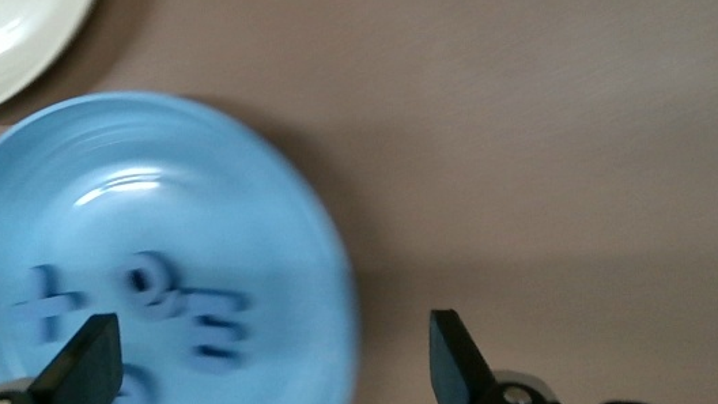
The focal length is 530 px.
(1) How far in the gripper's pointing direction does the blue plate near <136, 206> lie beyond the fingertips? Answer in inches. Roughly is fine.
Solution: 4
(2) pointing at the blue plate near <136, 206>: required horizontal and vertical move
Answer in inches. Roughly is fine. Count right and up as positive.
Solution: (-3, +0)
